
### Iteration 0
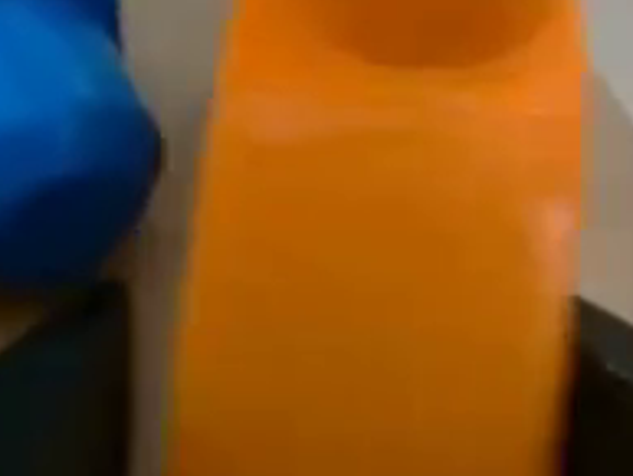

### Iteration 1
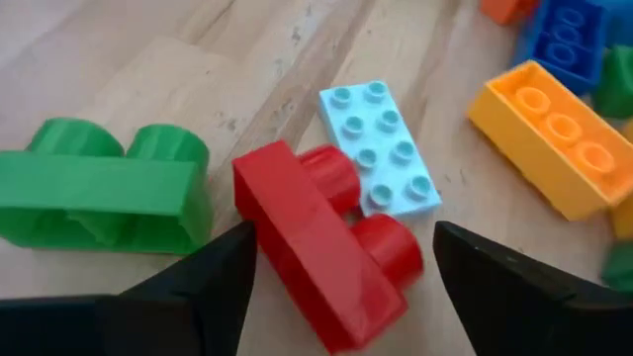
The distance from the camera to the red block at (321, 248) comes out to 9.3 centimeters.
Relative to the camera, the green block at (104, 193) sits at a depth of 9.1 centimeters.
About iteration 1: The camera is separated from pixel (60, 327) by 3.5 centimeters.
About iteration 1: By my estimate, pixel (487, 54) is 18.7 centimeters from the camera.
